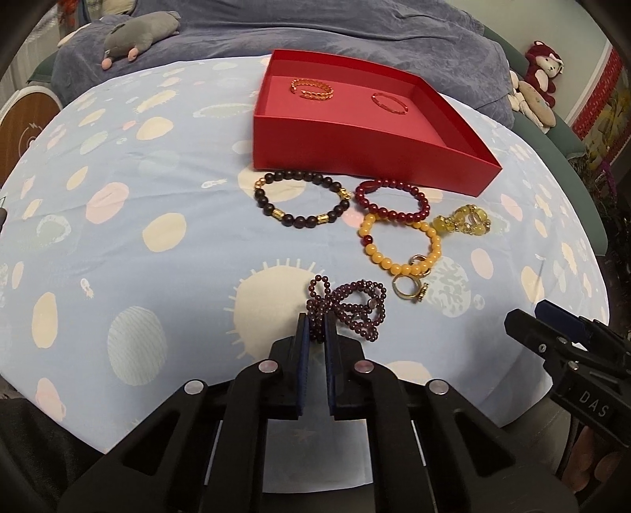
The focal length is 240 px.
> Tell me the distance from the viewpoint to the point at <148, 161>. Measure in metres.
about 0.174 m
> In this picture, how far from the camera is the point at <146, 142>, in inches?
about 7.3 in
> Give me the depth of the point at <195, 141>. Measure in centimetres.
about 19.3 cm
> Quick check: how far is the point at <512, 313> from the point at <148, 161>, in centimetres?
about 31.6 cm
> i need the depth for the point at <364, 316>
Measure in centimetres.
about 13.4 cm
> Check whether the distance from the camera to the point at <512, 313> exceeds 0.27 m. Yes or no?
no
